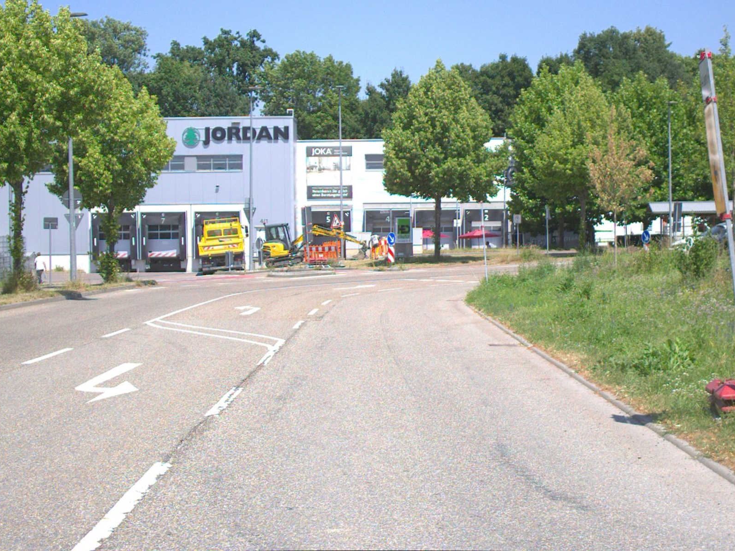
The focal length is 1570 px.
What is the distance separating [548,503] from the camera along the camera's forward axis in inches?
365

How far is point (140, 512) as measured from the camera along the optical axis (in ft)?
29.5

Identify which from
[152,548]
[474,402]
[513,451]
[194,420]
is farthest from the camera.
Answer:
[474,402]

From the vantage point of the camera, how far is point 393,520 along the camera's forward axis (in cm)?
872

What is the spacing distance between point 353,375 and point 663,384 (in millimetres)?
4307

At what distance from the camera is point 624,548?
313 inches

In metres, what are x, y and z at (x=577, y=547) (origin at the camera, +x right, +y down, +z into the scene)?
(1.06, 1.36, 7.94)

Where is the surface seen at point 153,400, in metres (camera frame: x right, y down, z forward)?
(-2.07, 1.20, 15.22)

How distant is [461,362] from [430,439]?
804cm

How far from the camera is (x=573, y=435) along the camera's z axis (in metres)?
12.6

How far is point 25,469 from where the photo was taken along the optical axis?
1050cm

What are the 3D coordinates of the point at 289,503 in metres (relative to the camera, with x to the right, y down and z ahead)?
(-0.46, 1.33, 9.26)

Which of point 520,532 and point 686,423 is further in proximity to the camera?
point 686,423

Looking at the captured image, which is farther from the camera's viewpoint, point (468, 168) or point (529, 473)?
point (468, 168)

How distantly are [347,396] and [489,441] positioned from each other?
3792 mm

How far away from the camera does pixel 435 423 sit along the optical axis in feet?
44.1

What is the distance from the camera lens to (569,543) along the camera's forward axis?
317 inches

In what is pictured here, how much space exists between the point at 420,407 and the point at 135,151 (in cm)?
4015

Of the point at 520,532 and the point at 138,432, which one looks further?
the point at 138,432

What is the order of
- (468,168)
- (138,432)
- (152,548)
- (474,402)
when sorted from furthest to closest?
1. (468,168)
2. (474,402)
3. (138,432)
4. (152,548)

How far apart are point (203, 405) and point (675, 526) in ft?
23.2

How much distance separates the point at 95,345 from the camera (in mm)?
23644

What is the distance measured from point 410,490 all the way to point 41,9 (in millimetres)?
32864
